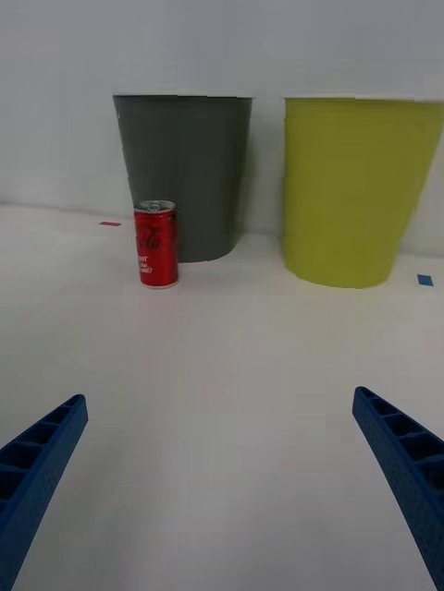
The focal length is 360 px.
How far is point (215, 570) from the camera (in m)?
0.192
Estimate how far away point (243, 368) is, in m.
0.339
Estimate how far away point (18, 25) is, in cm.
63.6
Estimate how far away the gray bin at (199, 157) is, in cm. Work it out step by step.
Actual size ~ 22.3 cm
Edges: (180, 260), (182, 96)
Size in the image = sqrt((182 - 180)**2 + (260 - 96)**2) = 164 px
Distance from the camera = focal length * actual size / size in the image = 360 * 22.3 / 164 = 49.0 cm
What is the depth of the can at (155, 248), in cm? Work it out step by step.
Actual size ~ 11.2 cm
Edges: (154, 200), (157, 287)
Size in the image = sqrt((157 - 154)**2 + (287 - 200)**2) = 87 px
Distance from the camera = focal length * actual size / size in the image = 360 * 11.2 / 87 = 46.3 cm
